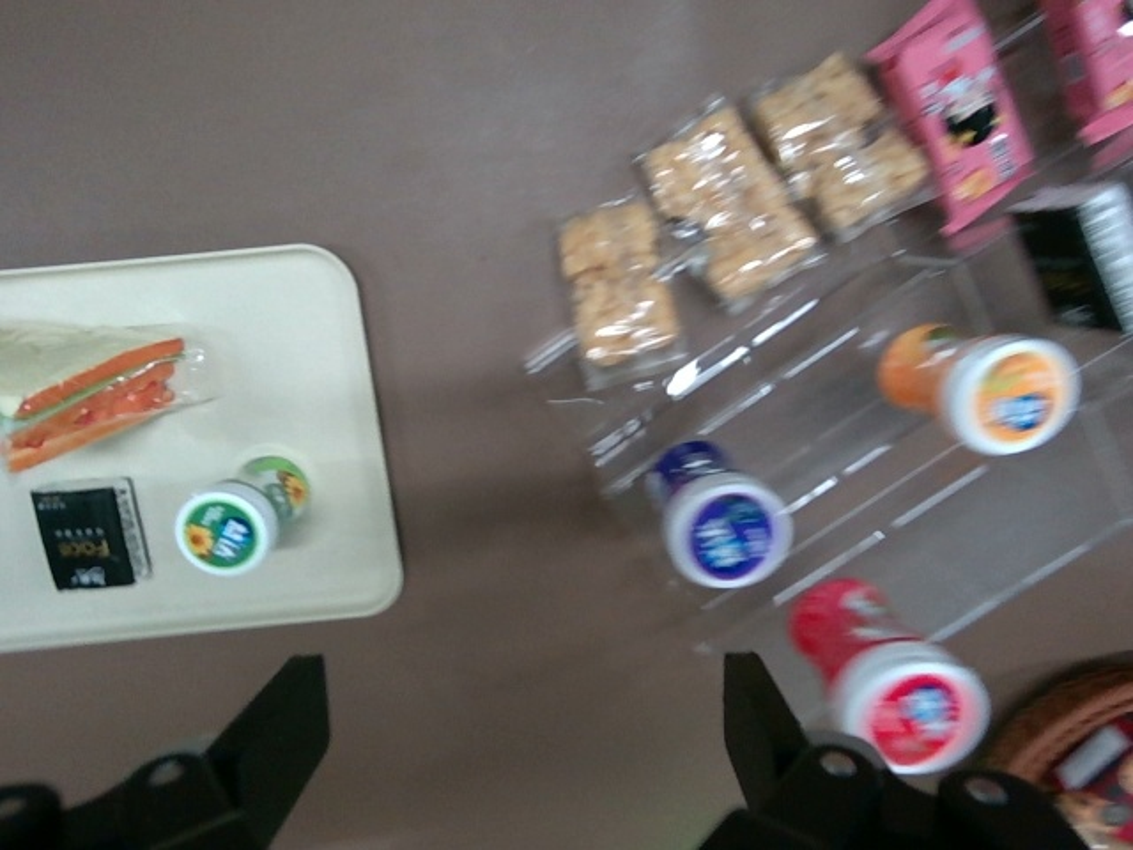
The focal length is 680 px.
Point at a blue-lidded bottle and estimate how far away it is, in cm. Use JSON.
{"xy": [723, 521], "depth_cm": 32.0}
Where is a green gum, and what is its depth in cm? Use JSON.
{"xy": [229, 526], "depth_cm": 40.1}
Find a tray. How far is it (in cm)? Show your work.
Pixel: (229, 339)
Endpoints: (170, 257), (203, 631)
Size in the image = √((203 − 170)² + (631 − 257)²) = 375 px
True size ≈ 27.1 cm
Depth = focal length × true size ÷ size in the image = 680 × 27.1 ÷ 375 = 49.1 cm
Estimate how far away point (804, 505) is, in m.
0.506
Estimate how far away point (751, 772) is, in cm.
11.6
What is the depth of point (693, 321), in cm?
46.7
